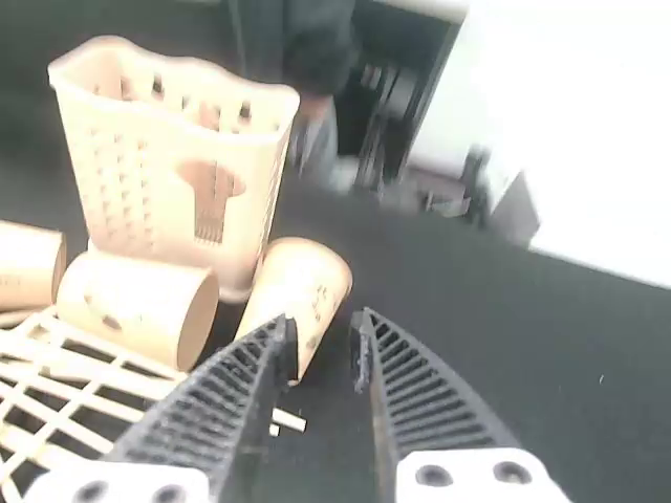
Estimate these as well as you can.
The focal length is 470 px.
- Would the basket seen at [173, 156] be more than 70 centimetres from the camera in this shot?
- No
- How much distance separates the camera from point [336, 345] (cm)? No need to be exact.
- Approximately 37 centimetres
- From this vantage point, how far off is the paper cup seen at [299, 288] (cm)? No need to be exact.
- Approximately 32 centimetres
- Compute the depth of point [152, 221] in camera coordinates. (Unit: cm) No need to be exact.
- Approximately 34 centimetres
